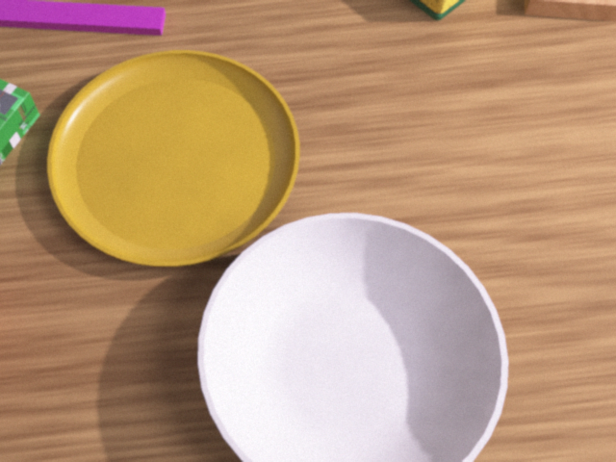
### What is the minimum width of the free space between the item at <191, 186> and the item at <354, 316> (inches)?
0.8

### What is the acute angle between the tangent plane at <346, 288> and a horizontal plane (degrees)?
28

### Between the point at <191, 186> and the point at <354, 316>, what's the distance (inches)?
4.9

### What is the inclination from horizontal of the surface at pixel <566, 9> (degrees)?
90

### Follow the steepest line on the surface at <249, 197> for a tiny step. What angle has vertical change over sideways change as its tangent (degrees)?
0

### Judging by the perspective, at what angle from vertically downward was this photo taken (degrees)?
27

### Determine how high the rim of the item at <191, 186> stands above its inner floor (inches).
0.4

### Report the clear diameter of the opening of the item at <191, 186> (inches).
5.8

